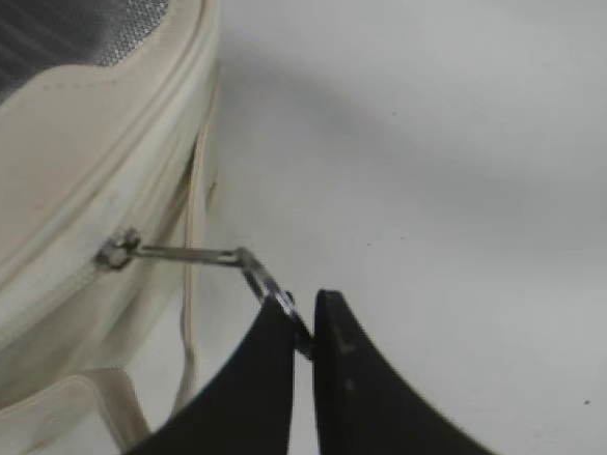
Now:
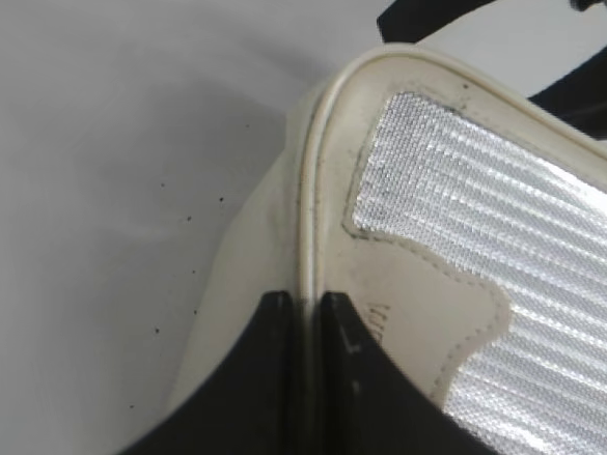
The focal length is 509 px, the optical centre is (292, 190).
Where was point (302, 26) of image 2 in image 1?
out of view
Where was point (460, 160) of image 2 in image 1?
out of view
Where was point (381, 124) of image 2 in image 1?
out of view
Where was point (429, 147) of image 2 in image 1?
out of view
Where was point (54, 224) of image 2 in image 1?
out of view
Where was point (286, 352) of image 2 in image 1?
on the gripper
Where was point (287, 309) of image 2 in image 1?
on the gripper
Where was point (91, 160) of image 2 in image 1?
out of view
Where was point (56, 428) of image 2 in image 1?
out of view
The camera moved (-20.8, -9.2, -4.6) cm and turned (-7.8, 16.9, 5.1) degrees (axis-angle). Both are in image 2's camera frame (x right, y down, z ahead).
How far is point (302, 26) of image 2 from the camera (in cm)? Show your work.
Match in image 1: out of view, so can't triangulate
Depth by eye ≈ 33.4 cm
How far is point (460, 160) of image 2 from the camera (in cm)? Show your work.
Match in image 1: out of view, so can't triangulate
Depth by eye ≈ 17.0 cm
